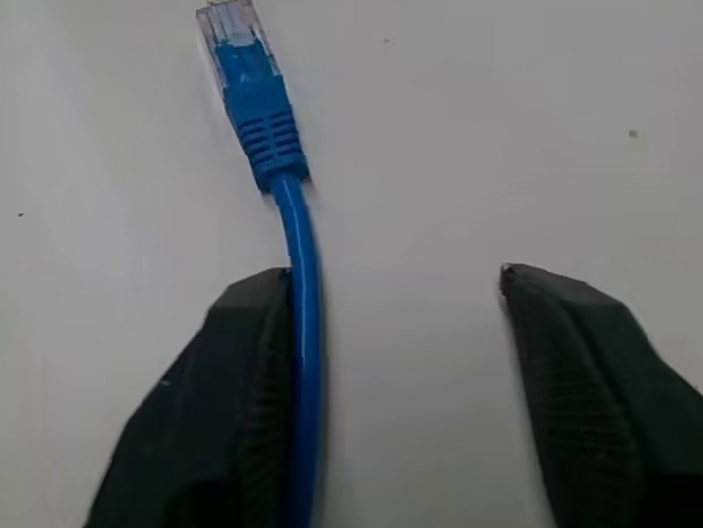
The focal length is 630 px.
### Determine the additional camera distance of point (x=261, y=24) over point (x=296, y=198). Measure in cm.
Point (x=261, y=24) is farther by 2.2 centimeters.

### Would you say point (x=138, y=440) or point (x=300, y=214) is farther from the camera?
Farther: point (x=300, y=214)

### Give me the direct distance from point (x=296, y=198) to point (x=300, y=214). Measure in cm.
The distance is about 0.3 centimeters.

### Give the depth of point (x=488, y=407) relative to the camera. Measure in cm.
Approximately 9.6 centimeters.

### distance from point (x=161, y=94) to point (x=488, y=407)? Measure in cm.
That's roughly 8.5 centimeters.

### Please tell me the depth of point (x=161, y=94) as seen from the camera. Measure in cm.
Around 12.2 centimeters.

